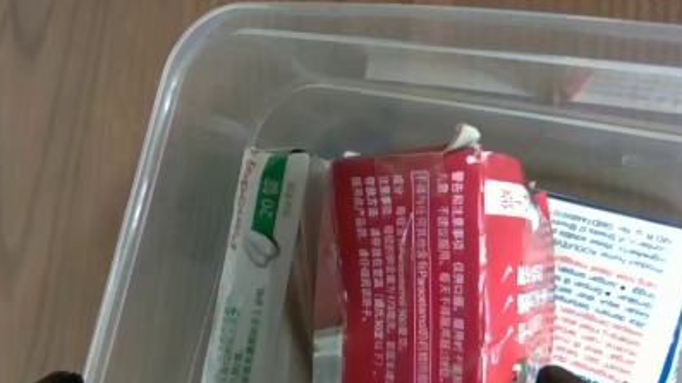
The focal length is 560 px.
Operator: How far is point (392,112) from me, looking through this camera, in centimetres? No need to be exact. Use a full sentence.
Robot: Relative to the camera, point (392,112) sits at a depth of 21 cm.
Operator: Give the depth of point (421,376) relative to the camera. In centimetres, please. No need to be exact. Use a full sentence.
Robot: The depth of point (421,376) is 10 cm.
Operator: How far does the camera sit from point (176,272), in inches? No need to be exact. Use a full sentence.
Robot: Point (176,272) appears at a camera distance of 10 in.
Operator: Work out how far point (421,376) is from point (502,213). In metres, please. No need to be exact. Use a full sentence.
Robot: The Euclidean distance from point (421,376) to point (502,213) measures 0.03 m.
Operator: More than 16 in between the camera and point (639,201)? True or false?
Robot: False.
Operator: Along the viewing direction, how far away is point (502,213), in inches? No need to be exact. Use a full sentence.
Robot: Relative to the camera, point (502,213) sits at a depth of 4 in.
